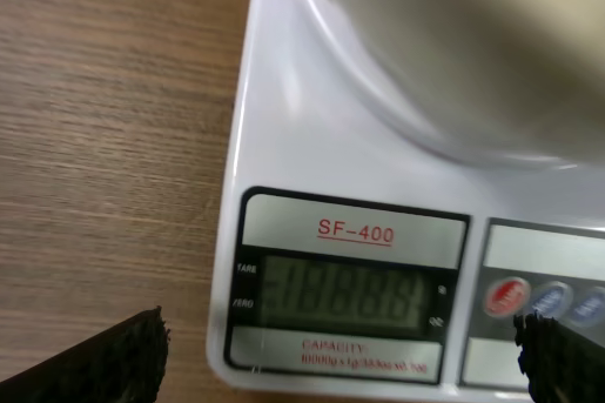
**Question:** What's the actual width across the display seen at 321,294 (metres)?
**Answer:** 0.020 metres

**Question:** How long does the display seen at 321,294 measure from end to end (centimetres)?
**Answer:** 5.0 centimetres

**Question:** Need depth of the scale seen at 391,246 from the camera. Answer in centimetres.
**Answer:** 11.3 centimetres

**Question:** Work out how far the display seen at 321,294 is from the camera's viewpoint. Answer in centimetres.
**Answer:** 11.3 centimetres

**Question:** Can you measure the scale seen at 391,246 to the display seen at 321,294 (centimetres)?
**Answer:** 2.5 centimetres

